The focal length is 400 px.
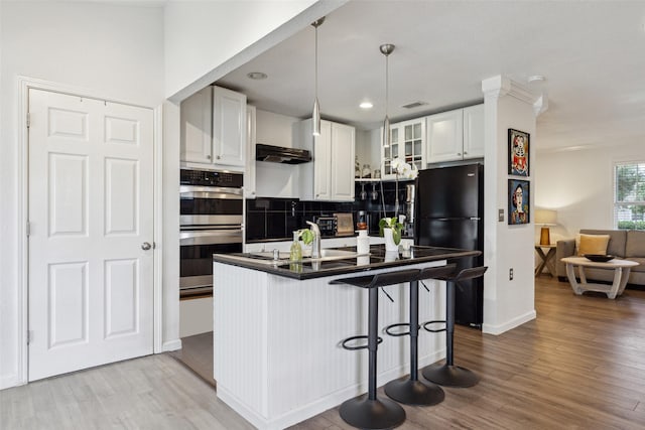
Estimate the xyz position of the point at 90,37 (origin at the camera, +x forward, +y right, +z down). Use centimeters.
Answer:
(301, -174, -133)

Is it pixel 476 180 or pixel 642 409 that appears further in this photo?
pixel 476 180

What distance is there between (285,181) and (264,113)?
886 mm

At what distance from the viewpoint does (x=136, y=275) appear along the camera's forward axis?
10.6 feet

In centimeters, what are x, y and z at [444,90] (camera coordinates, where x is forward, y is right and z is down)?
(413, 126, -129)

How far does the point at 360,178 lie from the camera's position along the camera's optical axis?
568 centimetres

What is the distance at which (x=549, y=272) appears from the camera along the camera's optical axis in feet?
25.0

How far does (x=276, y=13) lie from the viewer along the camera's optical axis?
6.75ft

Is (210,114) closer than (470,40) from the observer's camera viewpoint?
No

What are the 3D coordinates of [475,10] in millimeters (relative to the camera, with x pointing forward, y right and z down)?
(2533, 964, -1291)

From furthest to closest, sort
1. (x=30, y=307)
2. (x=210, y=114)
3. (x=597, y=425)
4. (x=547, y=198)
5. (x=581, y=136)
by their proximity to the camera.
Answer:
1. (x=547, y=198)
2. (x=581, y=136)
3. (x=210, y=114)
4. (x=30, y=307)
5. (x=597, y=425)

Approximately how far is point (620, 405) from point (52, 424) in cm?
334

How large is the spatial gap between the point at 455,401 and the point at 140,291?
2.48 m

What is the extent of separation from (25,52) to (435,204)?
3.77 metres

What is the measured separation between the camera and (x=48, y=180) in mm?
2836

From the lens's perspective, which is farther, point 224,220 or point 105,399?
point 224,220

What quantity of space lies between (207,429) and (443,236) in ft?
9.86

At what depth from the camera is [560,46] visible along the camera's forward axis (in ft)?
10.1

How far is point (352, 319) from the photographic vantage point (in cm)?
257

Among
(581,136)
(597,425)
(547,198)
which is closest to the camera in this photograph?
(597,425)

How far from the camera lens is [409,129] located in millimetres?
5145

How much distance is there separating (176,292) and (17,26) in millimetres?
2230

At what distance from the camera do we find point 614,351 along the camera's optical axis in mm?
3451
